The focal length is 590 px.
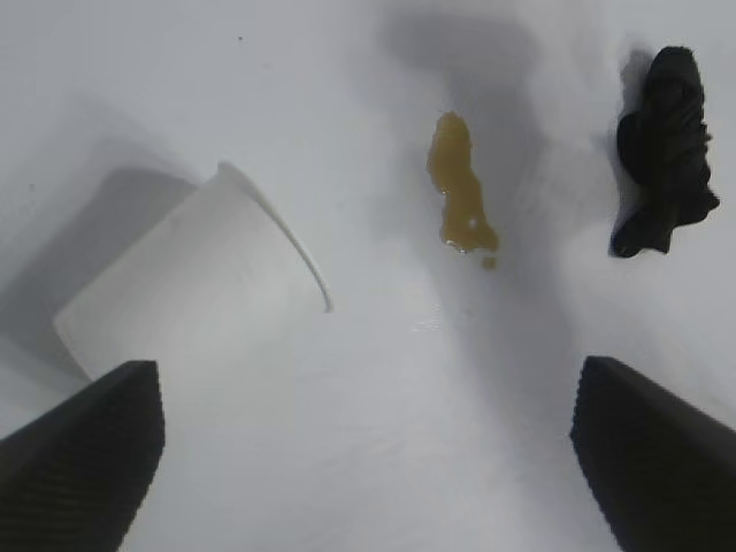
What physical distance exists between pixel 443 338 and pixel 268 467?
0.101m

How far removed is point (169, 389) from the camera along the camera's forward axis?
195 mm

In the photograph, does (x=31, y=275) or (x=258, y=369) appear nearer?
(x=31, y=275)

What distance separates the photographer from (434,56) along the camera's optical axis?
0.297 meters

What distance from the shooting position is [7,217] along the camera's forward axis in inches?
8.24

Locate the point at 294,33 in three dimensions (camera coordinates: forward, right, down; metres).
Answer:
(0.262, -0.035, -0.100)

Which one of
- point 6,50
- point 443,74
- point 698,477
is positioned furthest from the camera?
point 443,74

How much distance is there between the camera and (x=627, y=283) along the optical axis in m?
0.350

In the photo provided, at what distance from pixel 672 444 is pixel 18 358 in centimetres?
20.7

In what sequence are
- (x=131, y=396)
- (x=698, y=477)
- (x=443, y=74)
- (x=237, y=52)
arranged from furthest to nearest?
(x=443, y=74), (x=237, y=52), (x=131, y=396), (x=698, y=477)

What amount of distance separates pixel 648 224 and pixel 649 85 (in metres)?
0.079

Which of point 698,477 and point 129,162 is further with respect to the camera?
point 129,162

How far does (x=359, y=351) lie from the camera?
0.887 feet

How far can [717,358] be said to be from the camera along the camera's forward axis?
381mm

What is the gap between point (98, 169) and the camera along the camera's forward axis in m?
0.223

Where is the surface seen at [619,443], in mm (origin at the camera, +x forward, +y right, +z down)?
(107, 43, 33)

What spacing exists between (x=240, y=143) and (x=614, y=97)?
0.753 feet

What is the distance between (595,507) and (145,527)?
9.21 inches

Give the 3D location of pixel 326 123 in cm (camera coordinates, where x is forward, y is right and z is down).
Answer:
(26.8, -2.2, -6.2)

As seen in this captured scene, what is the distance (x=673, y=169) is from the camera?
320mm

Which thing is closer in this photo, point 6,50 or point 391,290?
point 6,50

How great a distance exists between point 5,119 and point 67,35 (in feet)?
0.126

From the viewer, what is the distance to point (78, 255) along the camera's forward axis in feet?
0.720
